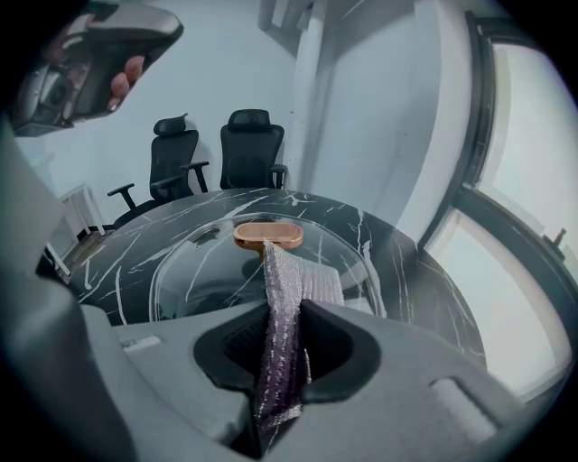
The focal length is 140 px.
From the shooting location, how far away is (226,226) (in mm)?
260

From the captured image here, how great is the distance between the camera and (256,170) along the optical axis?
1044mm

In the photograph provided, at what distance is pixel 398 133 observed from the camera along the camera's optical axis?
1.006 ft

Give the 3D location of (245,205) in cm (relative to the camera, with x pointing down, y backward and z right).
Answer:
(-7.1, -35.4, -12.4)

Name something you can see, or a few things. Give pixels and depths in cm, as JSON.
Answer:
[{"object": "knob", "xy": [268, 235], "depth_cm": 13.6}, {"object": "cloth", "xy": [293, 290], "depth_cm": 10.4}, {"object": "lid", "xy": [199, 270], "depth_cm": 16.5}]

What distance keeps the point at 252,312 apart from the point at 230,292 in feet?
0.29

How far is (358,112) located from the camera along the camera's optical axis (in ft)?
1.49

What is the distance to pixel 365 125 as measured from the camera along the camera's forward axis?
0.44 m

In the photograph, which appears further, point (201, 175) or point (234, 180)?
point (234, 180)

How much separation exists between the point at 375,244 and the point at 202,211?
1.356 feet

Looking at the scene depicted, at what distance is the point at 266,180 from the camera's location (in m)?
1.09

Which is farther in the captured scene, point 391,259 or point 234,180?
point 234,180

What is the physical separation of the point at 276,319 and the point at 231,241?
0.17 metres

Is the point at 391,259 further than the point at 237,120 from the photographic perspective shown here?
No

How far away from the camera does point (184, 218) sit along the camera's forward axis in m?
0.26

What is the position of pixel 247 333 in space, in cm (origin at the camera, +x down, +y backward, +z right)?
(5.9, -6.5, -2.5)

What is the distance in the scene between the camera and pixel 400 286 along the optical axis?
7.05 inches

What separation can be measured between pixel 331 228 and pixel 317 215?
6.6 centimetres
